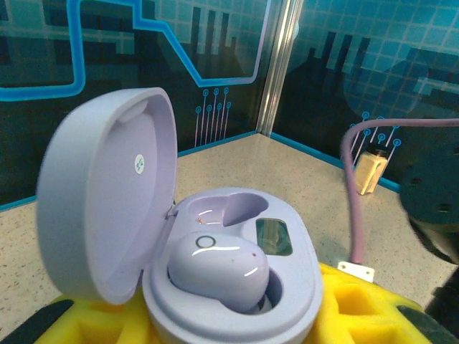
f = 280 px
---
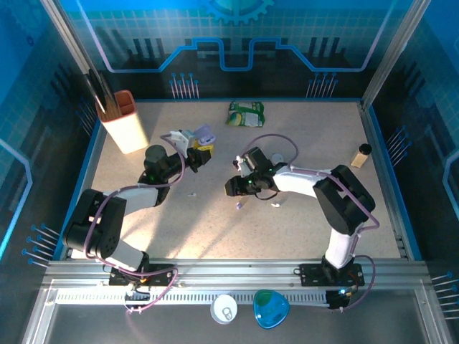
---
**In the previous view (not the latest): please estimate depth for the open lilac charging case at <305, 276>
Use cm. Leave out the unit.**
5.7

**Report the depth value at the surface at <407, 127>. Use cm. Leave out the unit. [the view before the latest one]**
64.9

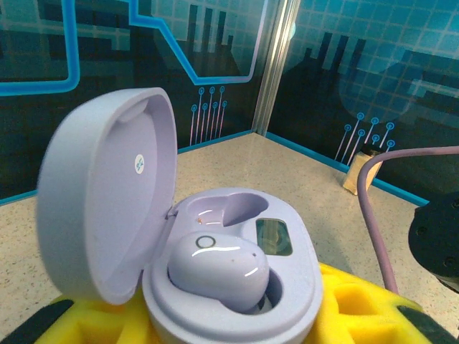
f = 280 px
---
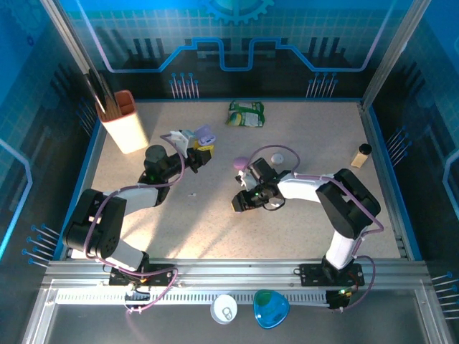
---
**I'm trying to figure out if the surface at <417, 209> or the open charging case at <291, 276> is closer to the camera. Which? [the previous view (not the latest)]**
open charging case at <291, 276>

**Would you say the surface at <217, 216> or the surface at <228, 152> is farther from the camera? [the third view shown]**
surface at <228, 152>

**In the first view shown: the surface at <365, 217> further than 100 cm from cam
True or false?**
false

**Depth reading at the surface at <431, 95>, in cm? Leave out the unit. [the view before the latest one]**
60.2

